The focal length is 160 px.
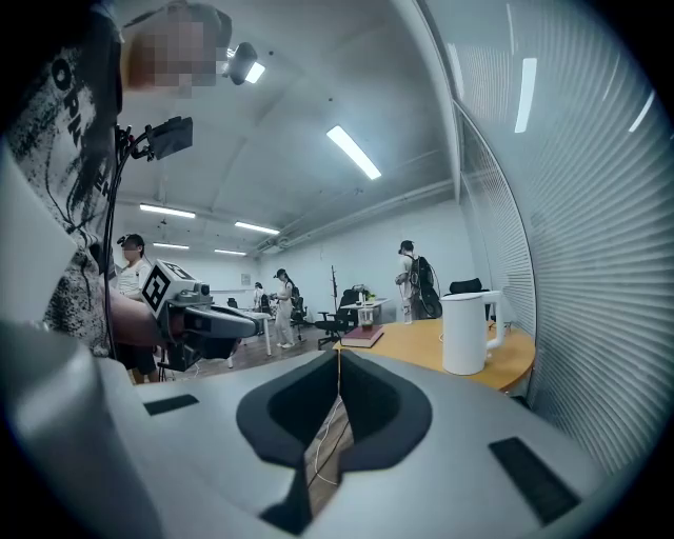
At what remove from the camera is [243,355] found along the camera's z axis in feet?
8.424

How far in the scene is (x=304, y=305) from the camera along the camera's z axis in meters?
5.330

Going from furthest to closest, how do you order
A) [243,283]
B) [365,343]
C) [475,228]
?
1. [243,283]
2. [475,228]
3. [365,343]

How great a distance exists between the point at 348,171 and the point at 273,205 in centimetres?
239.5

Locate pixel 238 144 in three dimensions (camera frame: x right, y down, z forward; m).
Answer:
(-1.853, -2.321, 2.205)

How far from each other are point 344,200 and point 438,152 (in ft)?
8.035

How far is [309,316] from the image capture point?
5151mm

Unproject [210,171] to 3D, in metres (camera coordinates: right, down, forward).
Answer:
(-2.794, -2.152, 2.568)

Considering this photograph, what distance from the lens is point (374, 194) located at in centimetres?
376.1

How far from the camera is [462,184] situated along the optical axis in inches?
69.85

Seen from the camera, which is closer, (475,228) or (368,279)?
(475,228)

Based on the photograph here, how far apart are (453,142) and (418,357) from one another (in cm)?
229.4

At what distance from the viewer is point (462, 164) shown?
4.700 ft

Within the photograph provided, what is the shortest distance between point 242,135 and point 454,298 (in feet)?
11.761

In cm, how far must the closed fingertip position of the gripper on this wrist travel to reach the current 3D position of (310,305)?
525.6

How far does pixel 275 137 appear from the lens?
2.254 m

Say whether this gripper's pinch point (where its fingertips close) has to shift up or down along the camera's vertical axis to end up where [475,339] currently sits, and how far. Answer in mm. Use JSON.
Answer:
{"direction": "down", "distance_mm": 152}

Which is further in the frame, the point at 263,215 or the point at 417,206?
the point at 263,215

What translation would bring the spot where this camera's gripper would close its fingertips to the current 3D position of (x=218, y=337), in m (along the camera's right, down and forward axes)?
(-0.165, 0.044, 0.080)

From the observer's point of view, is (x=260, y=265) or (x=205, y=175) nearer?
(x=205, y=175)

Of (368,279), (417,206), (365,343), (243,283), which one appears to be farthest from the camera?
(243,283)

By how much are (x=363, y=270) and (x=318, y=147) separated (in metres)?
2.948

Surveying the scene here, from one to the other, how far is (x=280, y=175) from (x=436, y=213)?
3.557 meters

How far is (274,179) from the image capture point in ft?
10.812

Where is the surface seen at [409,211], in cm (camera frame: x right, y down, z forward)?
(164.1, -136.8, 340.1)

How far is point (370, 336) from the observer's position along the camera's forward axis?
802 millimetres

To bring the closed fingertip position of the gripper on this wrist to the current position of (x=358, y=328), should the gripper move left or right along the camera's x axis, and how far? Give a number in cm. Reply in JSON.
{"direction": "right", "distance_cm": 13.7}
